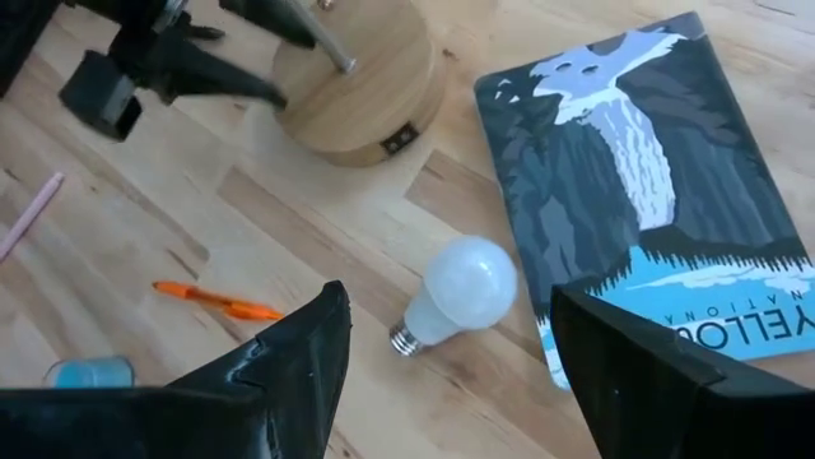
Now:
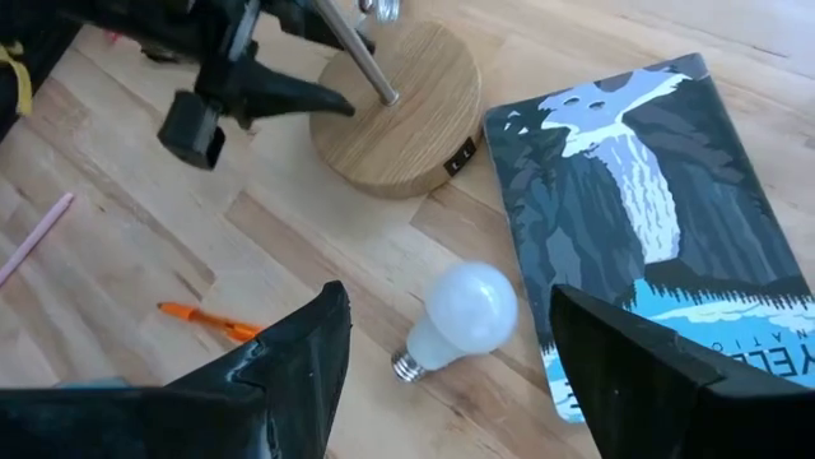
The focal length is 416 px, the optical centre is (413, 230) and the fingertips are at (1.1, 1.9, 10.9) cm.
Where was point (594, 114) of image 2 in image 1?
[586, 79]
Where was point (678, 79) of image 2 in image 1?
[673, 40]
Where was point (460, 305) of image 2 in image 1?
[459, 283]
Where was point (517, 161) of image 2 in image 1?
[509, 130]
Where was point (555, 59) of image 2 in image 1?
[550, 22]
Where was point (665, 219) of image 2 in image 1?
[660, 185]
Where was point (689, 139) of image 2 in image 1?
[684, 102]
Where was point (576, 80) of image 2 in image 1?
[568, 45]
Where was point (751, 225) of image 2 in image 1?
[747, 187]
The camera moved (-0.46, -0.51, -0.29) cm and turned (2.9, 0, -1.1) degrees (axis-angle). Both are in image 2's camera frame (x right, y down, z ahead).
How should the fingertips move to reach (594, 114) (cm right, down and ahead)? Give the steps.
Same point in image 1: (586, 79)
Lens distortion: small
With the camera's turn undone = (586, 79) rotated by (-2.9, 0, 1.1) degrees = (586, 106)
Disparity in x = 586 - 594 = -8 px, too small to triangulate
Estimated depth ≈ 27.1 cm
Right of the camera = (x - centre x) · depth / focal length = (594 - 413) · 27.1 / 416 = 11.8 cm
Down from the camera = (y - centre y) · depth / focal length = (114 - 230) · 27.1 / 416 = -7.6 cm
From the fingertips = (right, down, depth) - fingertips = (11.8, -7.6, 27.1) - (1.1, 1.9, 10.9) = (10.7, -9.5, 16.2) cm
If I closed now, would that point be between the fingertips? no
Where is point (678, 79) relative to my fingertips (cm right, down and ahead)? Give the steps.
Same point in image 1: (673, 40)
Lens distortion: small
With the camera's turn undone = (673, 40) rotated by (-2.9, 0, 1.1) degrees = (671, 70)
Disparity in y = 70 - 79 = -9 px, too small to triangulate
Estimated depth ≈ 26.0 cm
Right of the camera ≈ 16.7 cm
Down from the camera ≈ -9.6 cm
From the fingertips = (right, down, depth) - fingertips = (16.7, -9.6, 26.0) - (1.1, 1.9, 10.9) = (15.6, -11.5, 15.1) cm
If I closed now, would that point be between the fingertips? no
